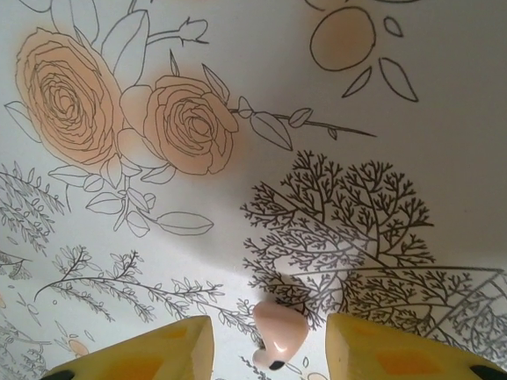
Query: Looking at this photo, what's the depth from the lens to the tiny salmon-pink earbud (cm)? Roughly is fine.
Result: approx. 10 centimetres
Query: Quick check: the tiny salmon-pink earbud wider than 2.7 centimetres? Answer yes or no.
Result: no
